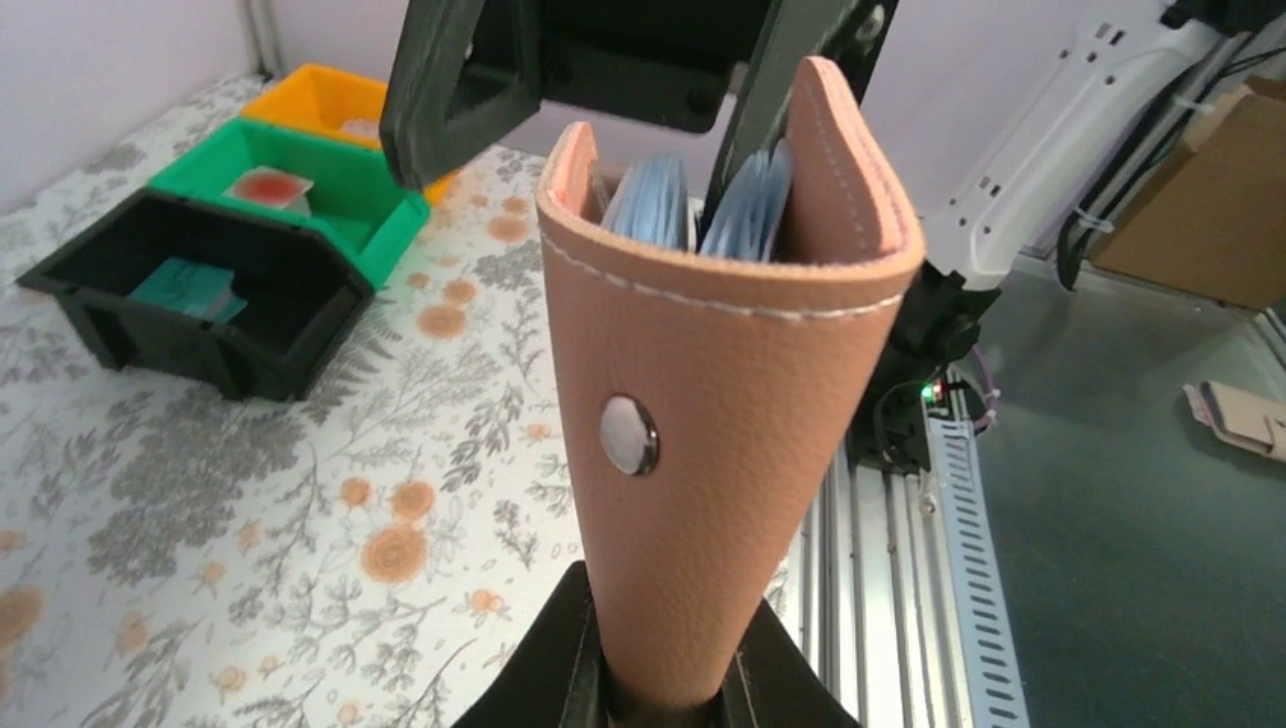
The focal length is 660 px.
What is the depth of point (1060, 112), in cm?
41.7
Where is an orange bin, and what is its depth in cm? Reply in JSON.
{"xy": [328, 102], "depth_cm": 67.7}
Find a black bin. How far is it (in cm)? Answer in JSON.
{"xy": [261, 355], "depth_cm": 44.0}
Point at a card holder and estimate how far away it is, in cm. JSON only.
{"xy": [716, 349], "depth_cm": 4.6}
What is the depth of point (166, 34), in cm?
67.5
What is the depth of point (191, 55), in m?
0.71
